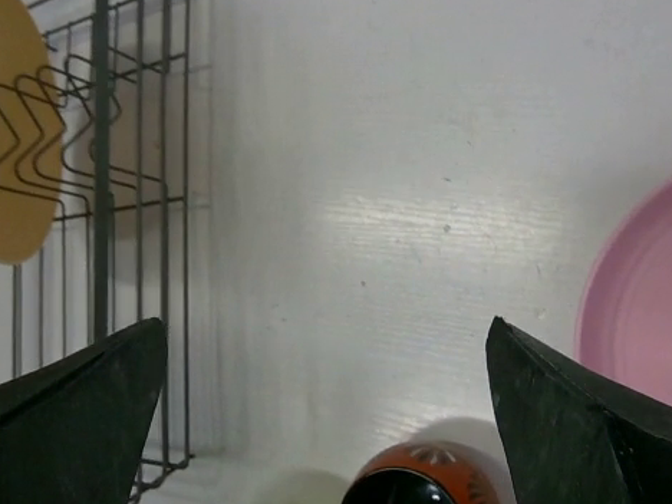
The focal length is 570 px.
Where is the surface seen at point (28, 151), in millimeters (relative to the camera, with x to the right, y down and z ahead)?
(-229, -75, 421)

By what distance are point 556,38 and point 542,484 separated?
0.277 meters

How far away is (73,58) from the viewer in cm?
52.5

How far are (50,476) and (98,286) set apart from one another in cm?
25.2

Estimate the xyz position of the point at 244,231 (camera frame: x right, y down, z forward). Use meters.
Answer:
(-0.066, -0.014, 0.412)

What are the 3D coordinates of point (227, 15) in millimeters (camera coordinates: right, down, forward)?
(-84, -183, 439)

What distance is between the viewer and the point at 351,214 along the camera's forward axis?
0.369 meters

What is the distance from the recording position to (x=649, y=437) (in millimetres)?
73

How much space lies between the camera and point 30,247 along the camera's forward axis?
15.95 inches

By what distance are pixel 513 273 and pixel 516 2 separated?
157 mm

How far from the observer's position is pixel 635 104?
0.290m

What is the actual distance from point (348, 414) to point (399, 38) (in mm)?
243

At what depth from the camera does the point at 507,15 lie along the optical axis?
32.8cm

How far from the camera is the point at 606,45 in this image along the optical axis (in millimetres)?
300

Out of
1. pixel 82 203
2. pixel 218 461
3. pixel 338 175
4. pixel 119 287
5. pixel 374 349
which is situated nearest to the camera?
pixel 374 349

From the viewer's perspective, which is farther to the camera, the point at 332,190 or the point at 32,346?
the point at 32,346

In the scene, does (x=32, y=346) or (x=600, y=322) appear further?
(x=32, y=346)

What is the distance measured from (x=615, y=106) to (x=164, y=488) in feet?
1.330

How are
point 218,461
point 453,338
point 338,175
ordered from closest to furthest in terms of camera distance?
point 453,338
point 338,175
point 218,461

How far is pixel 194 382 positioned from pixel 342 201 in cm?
18.0

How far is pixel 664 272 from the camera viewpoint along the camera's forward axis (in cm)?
27.0

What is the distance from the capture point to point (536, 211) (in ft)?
1.020

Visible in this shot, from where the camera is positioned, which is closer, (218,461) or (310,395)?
(310,395)
